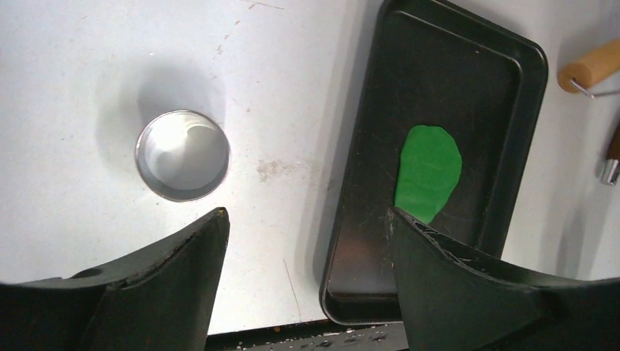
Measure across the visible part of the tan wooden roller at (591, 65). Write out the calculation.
Actual size: about 3.7 cm
Edges: (586, 55), (600, 81)
Size in the image = sqrt((600 - 586)^2 + (81 - 55)^2) = 30 px
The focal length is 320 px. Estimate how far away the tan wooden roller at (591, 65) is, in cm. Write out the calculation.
Distance from the camera = focal length * actual size / size in the image = 320 * 3.7 / 30 = 39.5 cm
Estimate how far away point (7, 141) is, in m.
0.229
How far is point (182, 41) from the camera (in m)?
0.258
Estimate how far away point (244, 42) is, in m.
0.274
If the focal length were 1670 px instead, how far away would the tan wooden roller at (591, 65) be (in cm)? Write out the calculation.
Distance from the camera = focal length * actual size / size in the image = 1670 * 3.7 / 30 = 206.0 cm
